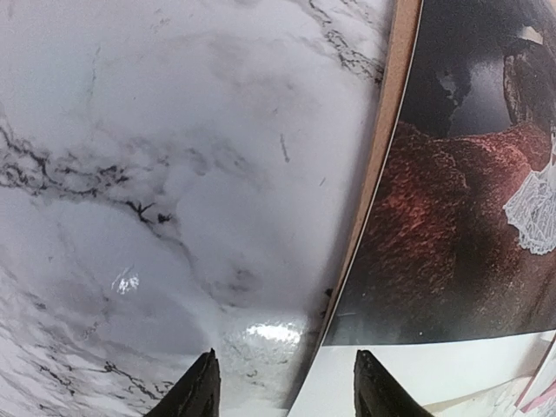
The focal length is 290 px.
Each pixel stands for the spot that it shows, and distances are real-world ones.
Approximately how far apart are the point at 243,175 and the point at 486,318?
0.161 meters

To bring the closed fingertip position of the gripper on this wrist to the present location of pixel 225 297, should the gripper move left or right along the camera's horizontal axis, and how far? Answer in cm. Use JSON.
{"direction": "left", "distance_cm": 2.1}

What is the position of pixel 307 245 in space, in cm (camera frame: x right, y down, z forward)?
(0.8, 1.1, 10.1)

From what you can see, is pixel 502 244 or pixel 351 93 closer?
pixel 351 93

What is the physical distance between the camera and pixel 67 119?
0.235ft

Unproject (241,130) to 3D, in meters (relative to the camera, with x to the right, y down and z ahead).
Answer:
(-0.013, -0.026, 0.087)

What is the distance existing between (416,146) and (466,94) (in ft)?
0.130

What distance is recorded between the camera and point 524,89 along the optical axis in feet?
0.375

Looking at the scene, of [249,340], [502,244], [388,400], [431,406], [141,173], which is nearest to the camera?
[388,400]

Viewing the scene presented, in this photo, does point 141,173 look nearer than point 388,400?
No

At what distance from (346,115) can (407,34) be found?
0.147 ft

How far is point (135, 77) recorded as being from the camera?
75 millimetres

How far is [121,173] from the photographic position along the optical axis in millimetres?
80

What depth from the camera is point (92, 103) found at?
7.3cm

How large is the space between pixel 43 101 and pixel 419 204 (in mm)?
141

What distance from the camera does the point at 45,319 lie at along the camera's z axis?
0.264 feet

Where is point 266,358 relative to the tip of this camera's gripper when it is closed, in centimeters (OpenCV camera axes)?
(-0.8, 0.4, 1.3)

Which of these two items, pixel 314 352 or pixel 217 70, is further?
pixel 314 352

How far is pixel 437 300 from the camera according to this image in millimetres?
122

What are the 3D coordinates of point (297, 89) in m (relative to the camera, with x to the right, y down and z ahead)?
(0.004, -0.041, 0.089)

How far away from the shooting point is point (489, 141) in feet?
0.369

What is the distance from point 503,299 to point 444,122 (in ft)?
0.393

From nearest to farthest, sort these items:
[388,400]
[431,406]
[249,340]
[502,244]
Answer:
[388,400]
[249,340]
[502,244]
[431,406]

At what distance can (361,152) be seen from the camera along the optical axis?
0.326 ft

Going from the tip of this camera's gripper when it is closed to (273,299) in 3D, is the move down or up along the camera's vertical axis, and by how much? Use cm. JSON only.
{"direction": "up", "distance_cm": 2.3}

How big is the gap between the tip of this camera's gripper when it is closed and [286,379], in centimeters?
2.5

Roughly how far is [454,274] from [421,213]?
0.135 feet
